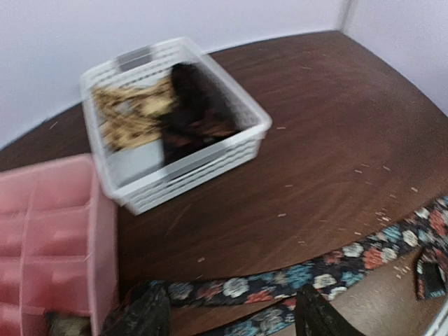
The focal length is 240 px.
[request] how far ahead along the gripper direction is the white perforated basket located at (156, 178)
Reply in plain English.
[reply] In the gripper's forward direction, the gap from the tips to the white perforated basket located at (156, 178) measures 6.1 inches.
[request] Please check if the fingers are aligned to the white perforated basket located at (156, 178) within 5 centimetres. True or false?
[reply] false
